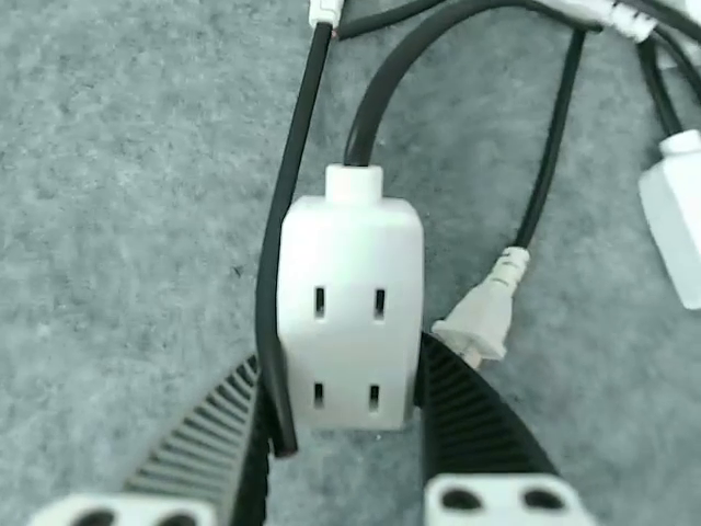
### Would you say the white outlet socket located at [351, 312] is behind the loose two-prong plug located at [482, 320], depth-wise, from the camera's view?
no

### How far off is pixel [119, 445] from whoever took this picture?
Close to 15.7 cm.

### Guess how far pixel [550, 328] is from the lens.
The depth is 16.9 cm.

